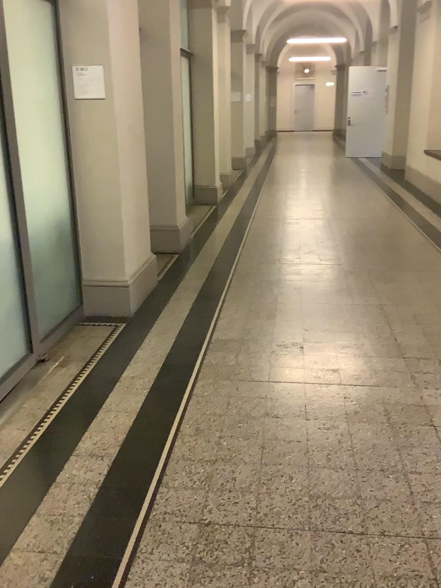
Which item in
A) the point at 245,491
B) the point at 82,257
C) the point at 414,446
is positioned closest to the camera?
the point at 245,491

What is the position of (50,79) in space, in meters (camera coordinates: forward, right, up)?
(3.97, -1.11, 1.40)

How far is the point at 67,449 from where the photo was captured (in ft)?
9.07

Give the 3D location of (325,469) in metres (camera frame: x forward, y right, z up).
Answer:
(2.58, 0.44, -0.74)

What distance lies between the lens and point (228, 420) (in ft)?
9.84

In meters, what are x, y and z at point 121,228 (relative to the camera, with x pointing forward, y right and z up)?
(4.38, -0.71, 0.47)

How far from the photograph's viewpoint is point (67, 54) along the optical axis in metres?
4.04

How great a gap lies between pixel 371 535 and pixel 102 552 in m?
0.95

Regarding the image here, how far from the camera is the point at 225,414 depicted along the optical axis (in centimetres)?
306

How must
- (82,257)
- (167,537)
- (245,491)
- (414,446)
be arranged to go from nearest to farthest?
(167,537) → (245,491) → (414,446) → (82,257)

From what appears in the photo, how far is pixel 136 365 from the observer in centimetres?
364

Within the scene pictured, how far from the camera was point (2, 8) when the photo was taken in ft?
10.0

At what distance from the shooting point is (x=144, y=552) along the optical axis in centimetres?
213

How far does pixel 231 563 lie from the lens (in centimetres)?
207

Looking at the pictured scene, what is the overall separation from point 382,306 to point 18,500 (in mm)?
3000

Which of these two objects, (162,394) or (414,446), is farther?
(162,394)

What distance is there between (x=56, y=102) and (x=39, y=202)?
2.65ft

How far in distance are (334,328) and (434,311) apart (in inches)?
33.6

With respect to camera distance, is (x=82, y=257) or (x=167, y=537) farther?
(x=82, y=257)

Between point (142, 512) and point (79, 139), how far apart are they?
9.01ft

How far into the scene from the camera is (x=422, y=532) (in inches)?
86.4

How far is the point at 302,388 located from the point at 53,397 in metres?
1.33
